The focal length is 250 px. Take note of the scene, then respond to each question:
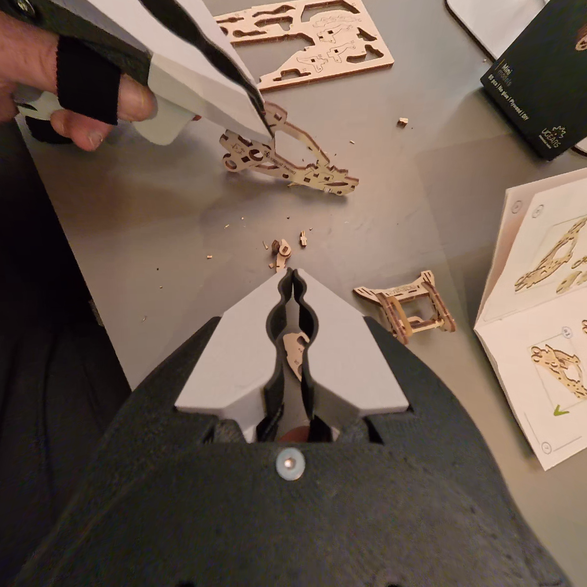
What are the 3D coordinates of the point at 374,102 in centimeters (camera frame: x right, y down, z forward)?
(7.0, -16.3, 21.1)

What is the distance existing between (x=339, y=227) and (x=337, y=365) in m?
0.128

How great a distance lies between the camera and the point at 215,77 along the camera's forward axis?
0.386ft

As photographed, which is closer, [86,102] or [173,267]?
[86,102]

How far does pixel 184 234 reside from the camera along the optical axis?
0.171 m

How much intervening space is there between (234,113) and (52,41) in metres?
0.075

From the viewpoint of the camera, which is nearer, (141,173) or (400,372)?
(400,372)

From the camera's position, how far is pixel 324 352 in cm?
8.0

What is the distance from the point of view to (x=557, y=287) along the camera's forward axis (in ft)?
0.552

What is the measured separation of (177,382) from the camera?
0.228 ft

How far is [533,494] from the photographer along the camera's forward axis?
5.83 inches

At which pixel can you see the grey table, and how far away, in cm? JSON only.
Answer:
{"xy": [397, 222], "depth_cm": 18.6}

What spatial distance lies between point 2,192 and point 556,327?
0.390m

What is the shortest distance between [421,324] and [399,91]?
8.17 inches

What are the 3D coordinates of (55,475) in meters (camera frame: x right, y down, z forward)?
(-0.150, 0.115, 0.156)

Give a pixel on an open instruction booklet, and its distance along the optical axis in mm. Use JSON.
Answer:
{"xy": [540, 317], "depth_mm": 170}

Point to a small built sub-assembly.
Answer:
[409, 311]

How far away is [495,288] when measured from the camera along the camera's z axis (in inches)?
5.69

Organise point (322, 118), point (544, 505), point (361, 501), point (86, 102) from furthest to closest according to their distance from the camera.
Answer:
point (322, 118)
point (544, 505)
point (86, 102)
point (361, 501)

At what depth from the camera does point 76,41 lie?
0.099 m
